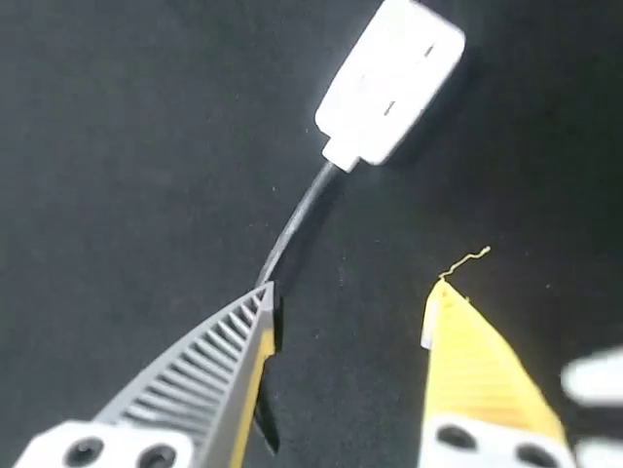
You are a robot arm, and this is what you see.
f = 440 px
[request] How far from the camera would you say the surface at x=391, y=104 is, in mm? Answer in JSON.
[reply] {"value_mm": 153}
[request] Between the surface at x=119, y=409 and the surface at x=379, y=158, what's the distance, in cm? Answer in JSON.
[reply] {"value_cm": 11.5}
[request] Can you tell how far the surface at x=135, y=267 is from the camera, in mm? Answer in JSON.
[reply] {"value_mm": 194}
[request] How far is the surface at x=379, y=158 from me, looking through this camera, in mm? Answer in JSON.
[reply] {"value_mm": 160}
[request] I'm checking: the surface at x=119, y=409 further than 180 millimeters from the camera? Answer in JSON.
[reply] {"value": false}
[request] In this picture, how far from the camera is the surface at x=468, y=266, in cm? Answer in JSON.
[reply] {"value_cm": 16.8}
